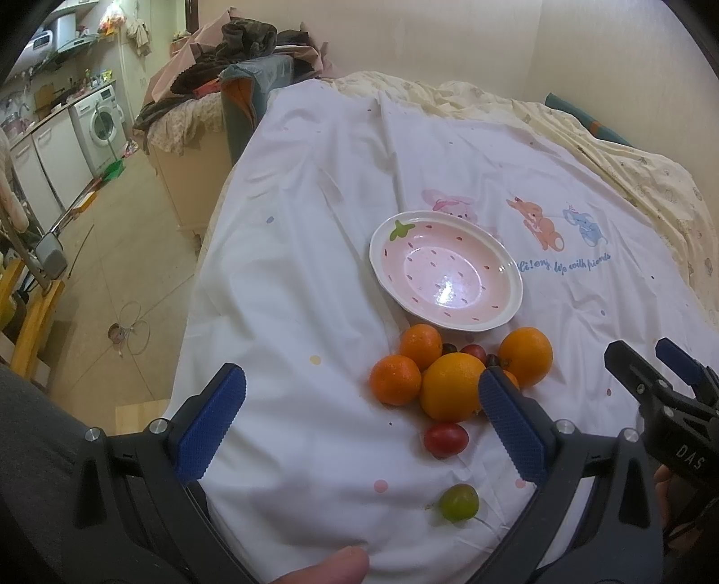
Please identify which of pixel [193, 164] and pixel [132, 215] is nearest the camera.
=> Pixel [193, 164]
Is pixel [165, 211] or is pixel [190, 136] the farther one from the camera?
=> Pixel [165, 211]
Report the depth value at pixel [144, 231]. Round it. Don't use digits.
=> One hundred three centimetres
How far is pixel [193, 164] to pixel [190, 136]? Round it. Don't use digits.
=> Eleven centimetres
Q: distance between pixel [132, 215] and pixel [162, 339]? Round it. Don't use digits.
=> Ninety-two centimetres
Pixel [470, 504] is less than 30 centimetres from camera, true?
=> Yes
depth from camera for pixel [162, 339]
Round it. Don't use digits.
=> Seventy-three centimetres
